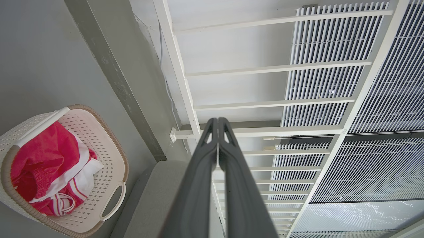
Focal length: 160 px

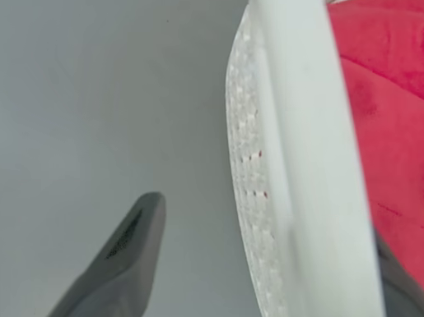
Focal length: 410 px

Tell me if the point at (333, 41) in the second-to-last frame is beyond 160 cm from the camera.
No.
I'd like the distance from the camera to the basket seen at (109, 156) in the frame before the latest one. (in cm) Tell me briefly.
Roughly 48.7 cm from the viewpoint.
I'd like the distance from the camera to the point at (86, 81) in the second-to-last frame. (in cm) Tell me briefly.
It's about 53.6 cm away.
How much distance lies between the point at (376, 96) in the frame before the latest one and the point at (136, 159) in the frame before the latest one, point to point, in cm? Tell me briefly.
My estimate is 133.2 cm.
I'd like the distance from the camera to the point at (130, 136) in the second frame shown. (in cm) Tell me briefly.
Its depth is about 21.7 cm.
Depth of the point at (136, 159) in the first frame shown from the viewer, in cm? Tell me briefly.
Estimated at 77.2 cm.
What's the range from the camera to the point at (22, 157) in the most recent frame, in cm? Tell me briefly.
The point at (22, 157) in the most recent frame sits about 21.8 cm away.
